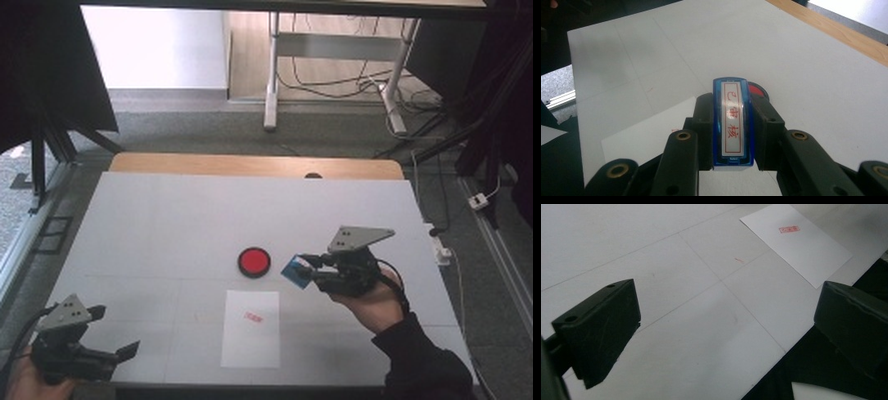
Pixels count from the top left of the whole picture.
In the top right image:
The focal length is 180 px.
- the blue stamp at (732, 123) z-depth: 3 inches
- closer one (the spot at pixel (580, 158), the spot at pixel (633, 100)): the spot at pixel (580, 158)
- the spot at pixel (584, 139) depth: 10 inches
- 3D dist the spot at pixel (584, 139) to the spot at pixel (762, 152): 11 inches
